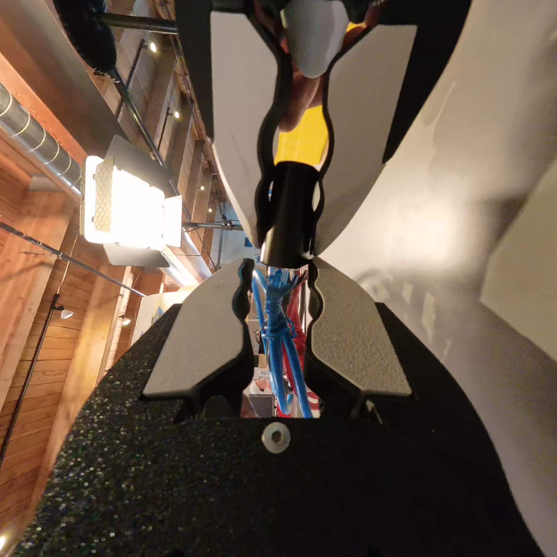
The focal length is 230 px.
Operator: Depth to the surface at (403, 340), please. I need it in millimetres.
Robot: 77 mm
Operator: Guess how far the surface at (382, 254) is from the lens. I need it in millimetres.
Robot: 198 mm
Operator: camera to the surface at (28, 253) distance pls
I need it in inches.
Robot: 86.8 in
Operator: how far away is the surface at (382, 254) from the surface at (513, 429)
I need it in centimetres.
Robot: 13.4 cm
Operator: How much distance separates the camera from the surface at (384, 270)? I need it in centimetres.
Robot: 19.3 cm
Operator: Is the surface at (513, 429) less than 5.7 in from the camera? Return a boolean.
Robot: true
